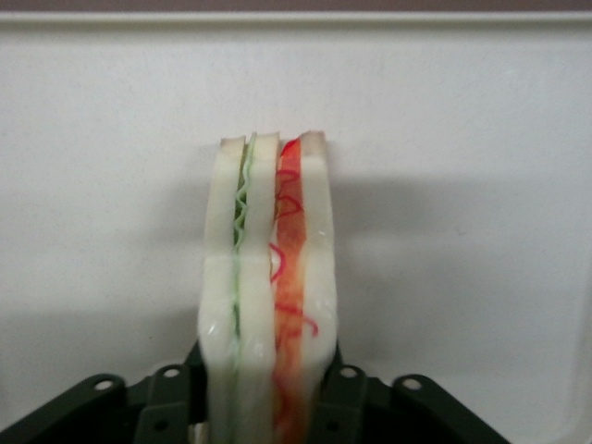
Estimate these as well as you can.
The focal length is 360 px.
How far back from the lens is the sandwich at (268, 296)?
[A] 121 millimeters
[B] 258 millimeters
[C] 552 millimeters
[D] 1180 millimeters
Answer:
A
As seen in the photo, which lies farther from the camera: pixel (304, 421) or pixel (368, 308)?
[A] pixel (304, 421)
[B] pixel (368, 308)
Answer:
B
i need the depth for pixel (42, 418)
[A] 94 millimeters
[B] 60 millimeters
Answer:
A
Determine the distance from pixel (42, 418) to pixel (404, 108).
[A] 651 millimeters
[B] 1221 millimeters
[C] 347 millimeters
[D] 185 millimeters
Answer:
D
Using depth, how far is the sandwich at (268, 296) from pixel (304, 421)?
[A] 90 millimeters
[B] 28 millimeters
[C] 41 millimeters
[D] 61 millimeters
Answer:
C
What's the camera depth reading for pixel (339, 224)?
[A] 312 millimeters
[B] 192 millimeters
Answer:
B
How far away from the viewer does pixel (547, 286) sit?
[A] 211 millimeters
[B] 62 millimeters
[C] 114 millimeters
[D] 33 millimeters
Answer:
A
